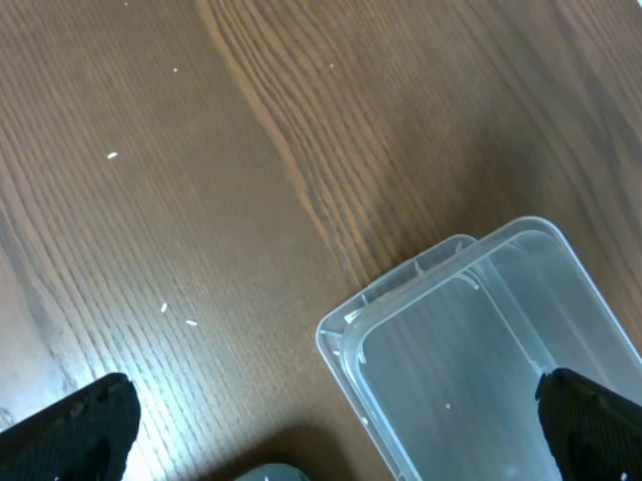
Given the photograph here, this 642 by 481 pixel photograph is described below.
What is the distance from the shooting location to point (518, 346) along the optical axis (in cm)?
31.7

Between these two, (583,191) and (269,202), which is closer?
(269,202)

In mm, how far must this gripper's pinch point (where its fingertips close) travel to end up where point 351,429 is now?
226

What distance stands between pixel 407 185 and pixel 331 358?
141 mm

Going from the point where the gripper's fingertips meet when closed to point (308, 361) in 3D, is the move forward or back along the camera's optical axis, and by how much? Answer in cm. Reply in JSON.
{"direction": "forward", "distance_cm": 20.7}

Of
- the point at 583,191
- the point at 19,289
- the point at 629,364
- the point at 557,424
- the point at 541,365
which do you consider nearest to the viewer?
the point at 557,424

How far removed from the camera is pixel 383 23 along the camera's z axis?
350 millimetres

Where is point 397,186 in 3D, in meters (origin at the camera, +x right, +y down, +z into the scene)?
(0.059, -0.041, 0.329)

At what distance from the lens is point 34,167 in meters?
0.303

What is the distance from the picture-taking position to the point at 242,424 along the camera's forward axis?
29.2 cm

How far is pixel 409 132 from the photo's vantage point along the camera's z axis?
33.7 centimetres

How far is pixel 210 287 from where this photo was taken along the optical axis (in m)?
0.303

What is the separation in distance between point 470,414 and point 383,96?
0.810ft

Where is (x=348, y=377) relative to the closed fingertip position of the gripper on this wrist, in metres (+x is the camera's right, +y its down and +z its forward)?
(0.017, 0.062, 0.207)

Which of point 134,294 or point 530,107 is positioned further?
point 530,107

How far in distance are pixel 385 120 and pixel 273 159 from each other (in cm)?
9.3

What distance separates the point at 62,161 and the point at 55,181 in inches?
0.58

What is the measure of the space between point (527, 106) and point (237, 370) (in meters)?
0.308

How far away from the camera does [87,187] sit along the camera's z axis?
305mm

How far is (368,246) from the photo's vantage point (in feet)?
1.049

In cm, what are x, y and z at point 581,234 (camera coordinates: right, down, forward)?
(21.0, -0.5, 34.1)

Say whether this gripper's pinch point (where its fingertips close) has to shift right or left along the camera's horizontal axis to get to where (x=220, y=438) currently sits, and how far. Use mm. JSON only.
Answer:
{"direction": "left", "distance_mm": 69}

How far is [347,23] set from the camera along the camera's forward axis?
34.6 centimetres

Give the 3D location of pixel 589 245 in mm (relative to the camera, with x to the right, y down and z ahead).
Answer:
(216, 4, 341)

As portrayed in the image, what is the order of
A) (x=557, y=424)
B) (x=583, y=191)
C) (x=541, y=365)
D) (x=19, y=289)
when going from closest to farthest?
(x=557, y=424) → (x=19, y=289) → (x=541, y=365) → (x=583, y=191)

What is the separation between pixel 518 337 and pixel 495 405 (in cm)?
5.2

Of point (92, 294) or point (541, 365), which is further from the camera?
point (541, 365)
